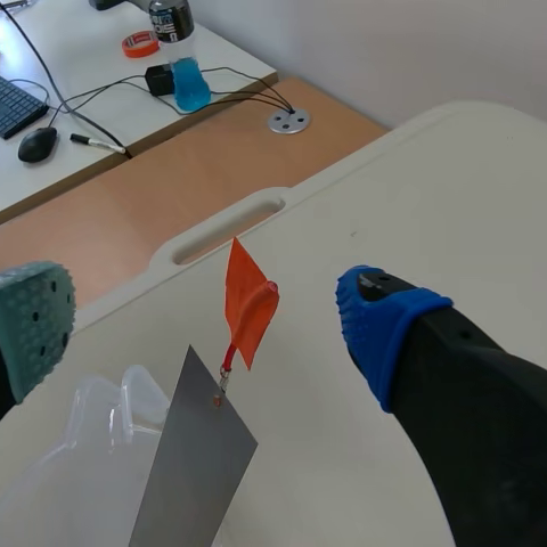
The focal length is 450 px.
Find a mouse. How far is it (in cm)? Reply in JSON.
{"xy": [37, 145], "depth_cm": 82.9}
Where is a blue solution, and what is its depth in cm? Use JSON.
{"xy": [190, 86], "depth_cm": 82.8}
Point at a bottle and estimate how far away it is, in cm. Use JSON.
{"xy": [170, 16], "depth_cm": 71.3}
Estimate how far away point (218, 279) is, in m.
0.328
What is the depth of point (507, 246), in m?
0.305
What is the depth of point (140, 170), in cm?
77.5
